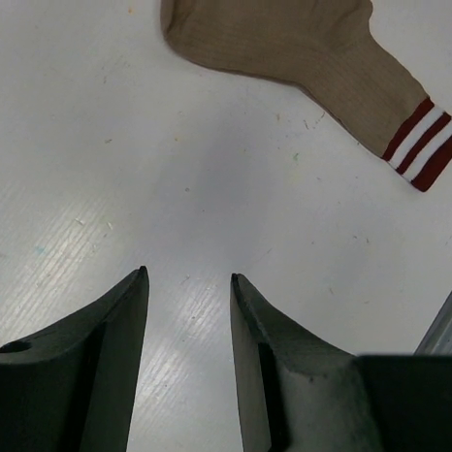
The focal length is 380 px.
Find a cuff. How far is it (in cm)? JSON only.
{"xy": [429, 140], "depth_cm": 35.4}
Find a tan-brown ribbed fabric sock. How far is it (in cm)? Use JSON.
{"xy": [316, 46], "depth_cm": 33.0}
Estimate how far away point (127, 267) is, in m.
0.319
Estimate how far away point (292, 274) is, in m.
0.348
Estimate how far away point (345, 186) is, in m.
0.352
